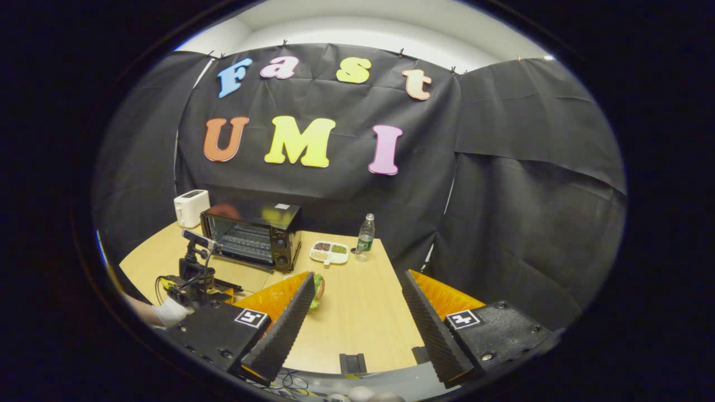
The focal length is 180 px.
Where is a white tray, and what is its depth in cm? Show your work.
Pixel: (336, 257)
Opposite edges: (309, 250), (347, 257)
Size in the image = √((347 − 309)² + (257 − 250)²) = 39 px
Actual size ≈ 16.0 cm
Distance = focal length × actual size ÷ size in the image = 180 × 16.0 ÷ 39 = 73.8 cm
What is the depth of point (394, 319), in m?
0.404
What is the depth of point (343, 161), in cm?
89.4
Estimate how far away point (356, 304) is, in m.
0.456
